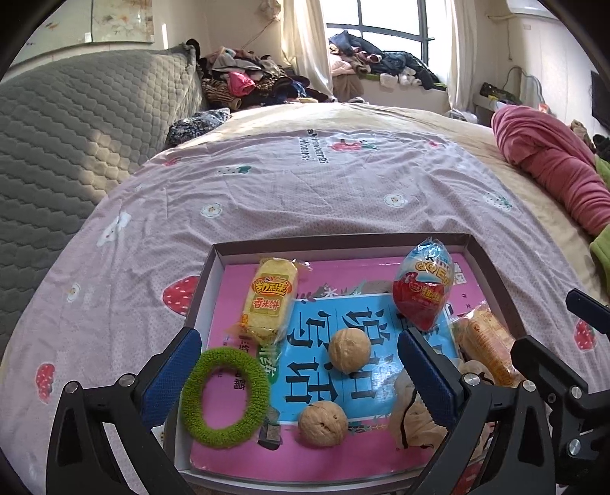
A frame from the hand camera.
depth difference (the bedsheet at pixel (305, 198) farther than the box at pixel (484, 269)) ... 5.1 in
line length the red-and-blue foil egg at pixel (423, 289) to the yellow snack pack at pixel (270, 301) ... 5.0 in
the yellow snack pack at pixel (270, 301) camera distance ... 7.7 in
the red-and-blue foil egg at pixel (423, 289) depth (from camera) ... 6.7 in
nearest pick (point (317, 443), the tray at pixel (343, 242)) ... point (317, 443)
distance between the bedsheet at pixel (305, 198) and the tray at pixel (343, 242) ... 4.7 in
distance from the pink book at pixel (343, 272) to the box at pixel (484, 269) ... 6.5 in
